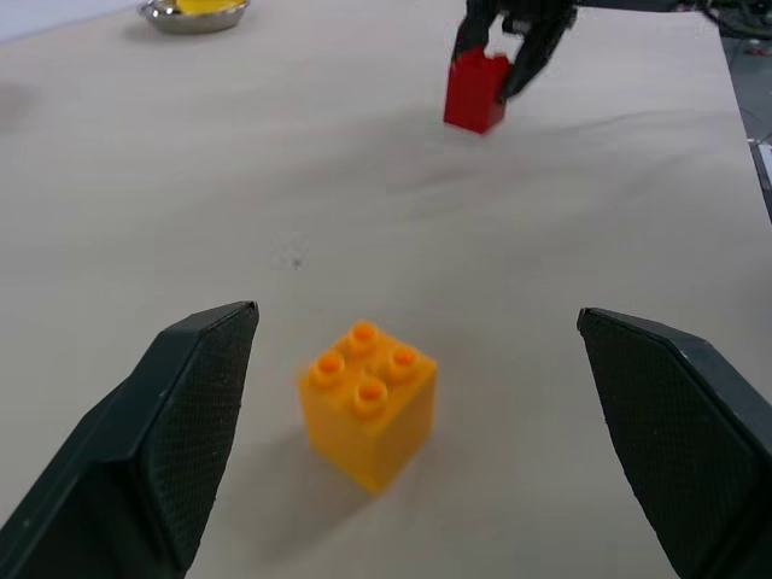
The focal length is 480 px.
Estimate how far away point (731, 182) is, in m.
0.298
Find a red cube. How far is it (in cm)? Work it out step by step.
Pixel: (475, 83)
Opposite edges: (447, 87), (499, 93)
Apparent size = √((499 - 447)² + (93 - 87)²) = 52 px
Actual size ≈ 3.8 cm
Distance = focal length × actual size / apparent size = 480 × 3.8 / 52 = 35.1 cm
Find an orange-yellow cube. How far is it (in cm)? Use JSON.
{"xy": [368, 391], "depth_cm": 14.2}
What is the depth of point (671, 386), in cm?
7.1
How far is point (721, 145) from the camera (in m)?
0.337
